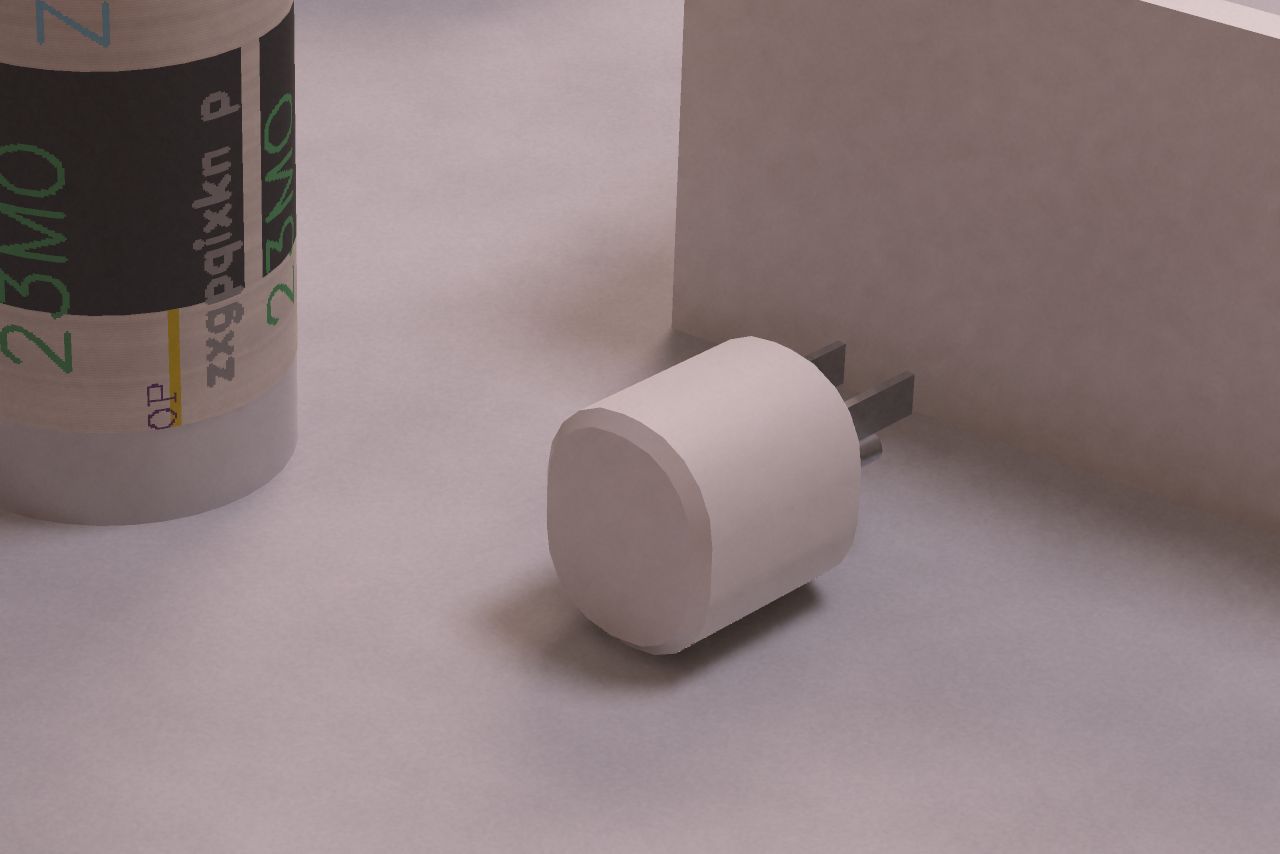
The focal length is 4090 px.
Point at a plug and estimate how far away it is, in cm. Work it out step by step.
Location: (712, 488)
Edge pixels: (556, 570), (914, 377)
Size in pixels = √((914 − 556)² + (570 − 377)²) = 407 px
Real size ≈ 5.8 cm
Depth = focal length × real size ÷ size in pixels = 4090 × 5.8 ÷ 407 = 58.3 cm
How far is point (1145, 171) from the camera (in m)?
0.575
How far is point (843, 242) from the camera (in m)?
0.612
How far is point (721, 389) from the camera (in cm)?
54.6
